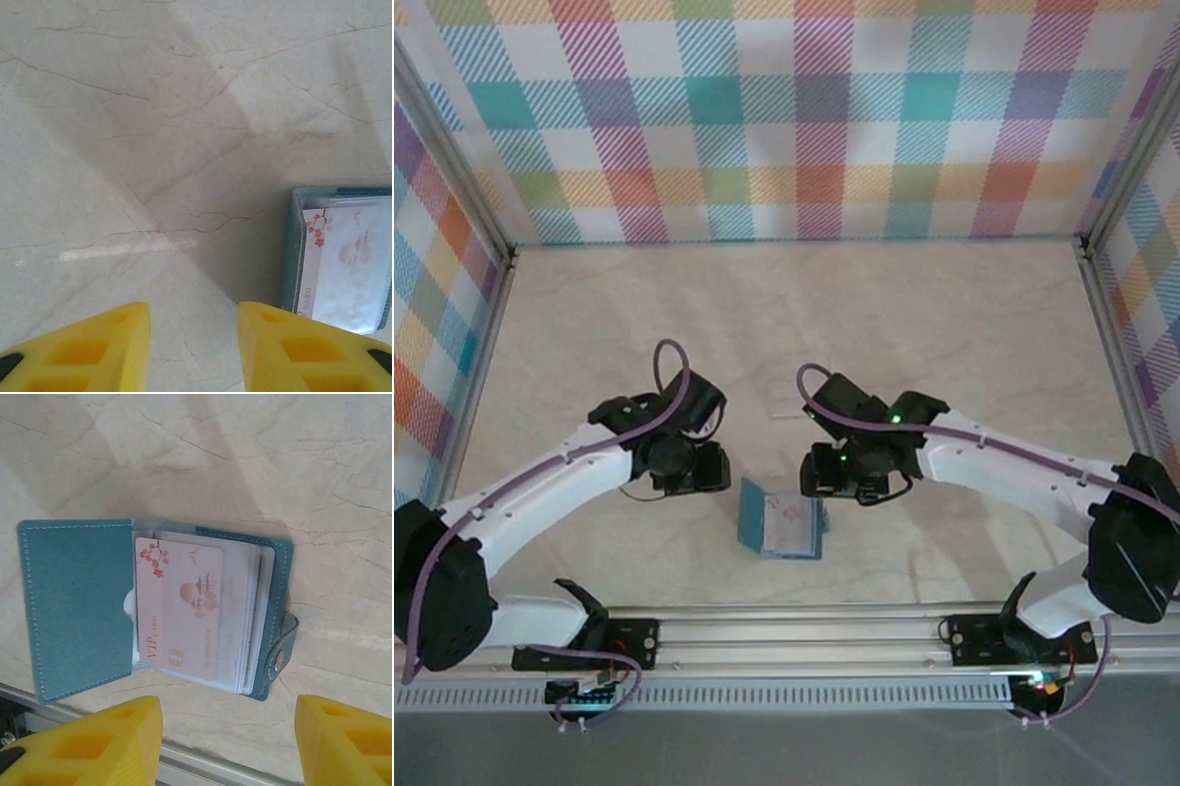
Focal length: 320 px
Need to know: does aligning with the credit cards at pixel [181, 611] require a leftward move of the jaws? Write 1 for yes and 0 for no. 1
How far does the hand need to go straight ahead to be even with the credit cards at pixel [181, 611]? Use mm. About 101 millimetres.
